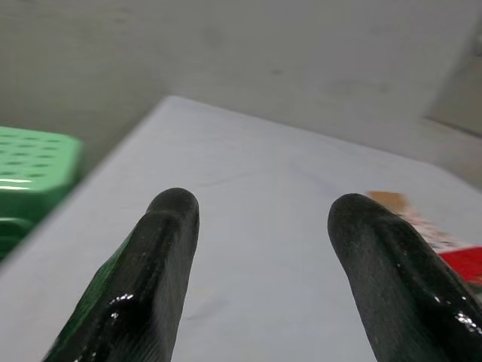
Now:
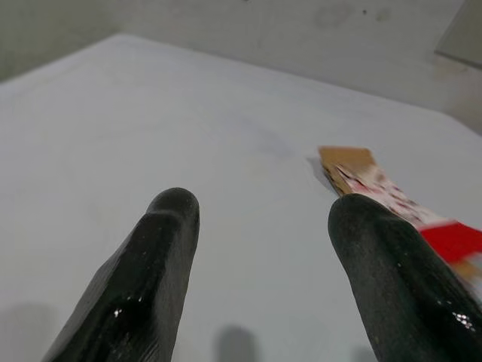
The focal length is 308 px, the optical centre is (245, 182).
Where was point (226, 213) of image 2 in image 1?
[326, 236]
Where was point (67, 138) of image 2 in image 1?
[202, 183]
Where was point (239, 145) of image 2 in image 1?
[308, 190]
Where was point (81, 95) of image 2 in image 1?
[187, 151]
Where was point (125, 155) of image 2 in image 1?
[244, 196]
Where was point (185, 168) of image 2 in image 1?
[285, 206]
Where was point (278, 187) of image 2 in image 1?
hidden
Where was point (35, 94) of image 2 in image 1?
[159, 151]
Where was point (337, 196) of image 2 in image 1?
hidden
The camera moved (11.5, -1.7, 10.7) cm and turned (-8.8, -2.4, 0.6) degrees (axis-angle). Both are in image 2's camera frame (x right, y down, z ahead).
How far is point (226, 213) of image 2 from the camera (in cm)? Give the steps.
In image 1: (326, 236)
Lens distortion: small
Without the rotation = (326, 236) rotated by (8.8, 2.4, -0.6) degrees = (339, 188)
Shift in x = 339 - 226 = 113 px
Pixels from centre = 339 - 245 = 94 px
Depth = (focal length * move right - pixels from centre * move ahead) / shift = (308 * 11.5 - 94 * 10.7) / 113 = (3542 - 1005.8) / 113 = 2536.2 / 113 = 22.4 cm
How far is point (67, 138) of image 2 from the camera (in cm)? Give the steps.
In image 1: (202, 183)
Lens distortion: small
Without the rotation = (202, 183) rotated by (8.8, 2.4, -0.6) degrees = (214, 136)
Shift in x = 214 - 67 = 147 px
Pixels from centre = 214 - 245 = -31 px
Depth = (focal length * move right - pixels from centre * move ahead) / shift = (308 * 11.5 - (-31) * 10.7) / 147 = (3542 - (-331.7)) / 147 = 3873.7 / 147 = 26.4 cm
